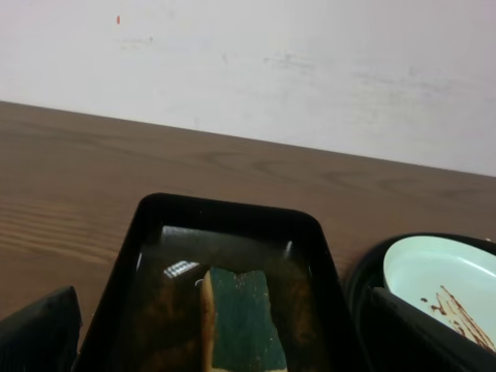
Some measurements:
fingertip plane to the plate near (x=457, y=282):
20 cm
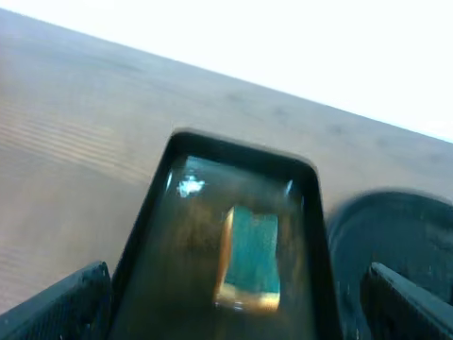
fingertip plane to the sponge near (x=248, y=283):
12 cm
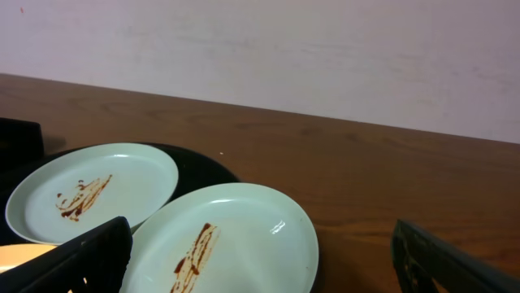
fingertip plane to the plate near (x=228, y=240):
13 cm
